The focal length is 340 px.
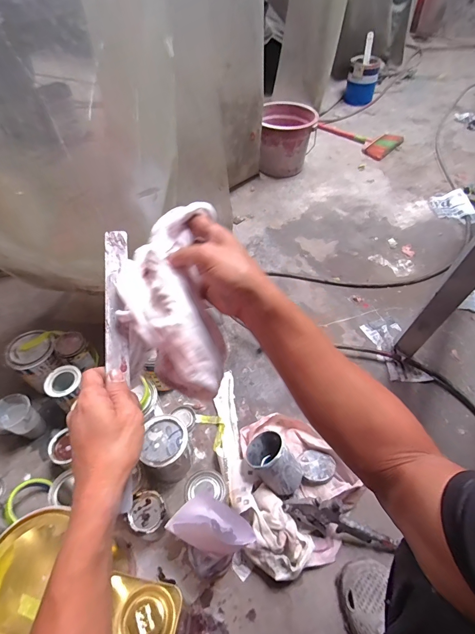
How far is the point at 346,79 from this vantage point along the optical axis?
209.8 cm

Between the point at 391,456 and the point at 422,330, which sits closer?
the point at 391,456

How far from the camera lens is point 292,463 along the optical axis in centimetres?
64.7

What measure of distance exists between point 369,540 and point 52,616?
56.7 centimetres

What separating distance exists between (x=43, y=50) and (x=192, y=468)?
75.3cm

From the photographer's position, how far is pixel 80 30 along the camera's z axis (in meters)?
0.47

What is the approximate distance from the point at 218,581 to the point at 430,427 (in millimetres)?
566

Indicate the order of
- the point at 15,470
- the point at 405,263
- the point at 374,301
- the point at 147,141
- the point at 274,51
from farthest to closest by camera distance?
the point at 274,51, the point at 405,263, the point at 374,301, the point at 15,470, the point at 147,141

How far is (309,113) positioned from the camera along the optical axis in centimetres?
147.3

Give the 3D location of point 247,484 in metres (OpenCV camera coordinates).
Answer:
(0.020, 0.321, 0.653)

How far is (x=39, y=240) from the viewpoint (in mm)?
591

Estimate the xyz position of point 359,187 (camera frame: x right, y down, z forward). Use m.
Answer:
(0.568, -0.600, 1.583)

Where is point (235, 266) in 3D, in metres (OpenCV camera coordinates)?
(-0.002, -0.049, 0.330)

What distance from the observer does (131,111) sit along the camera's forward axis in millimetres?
543

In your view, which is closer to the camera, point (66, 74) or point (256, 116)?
point (66, 74)

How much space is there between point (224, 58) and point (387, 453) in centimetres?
120.4

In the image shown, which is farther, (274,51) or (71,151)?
(274,51)

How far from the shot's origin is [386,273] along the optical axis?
44.47 inches

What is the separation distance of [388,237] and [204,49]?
843mm

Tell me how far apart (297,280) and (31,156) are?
0.78m

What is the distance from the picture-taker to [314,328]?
34.1cm

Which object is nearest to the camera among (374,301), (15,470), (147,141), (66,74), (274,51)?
(66,74)

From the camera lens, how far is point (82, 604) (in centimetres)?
25.1
